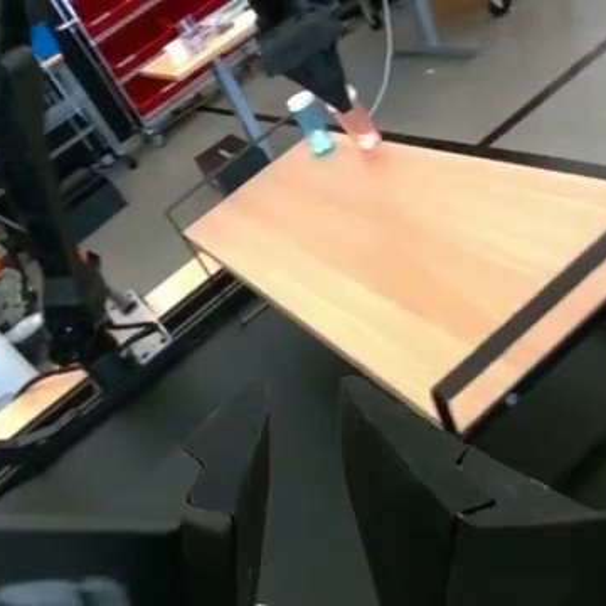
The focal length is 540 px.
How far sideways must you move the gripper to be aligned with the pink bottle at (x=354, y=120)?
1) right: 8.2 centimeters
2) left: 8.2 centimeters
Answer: 1)
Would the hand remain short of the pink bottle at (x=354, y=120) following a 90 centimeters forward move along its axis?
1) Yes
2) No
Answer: 2)
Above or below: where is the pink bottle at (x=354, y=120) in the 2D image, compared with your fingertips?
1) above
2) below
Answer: 1)
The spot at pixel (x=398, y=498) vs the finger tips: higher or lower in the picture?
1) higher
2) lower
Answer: 2)
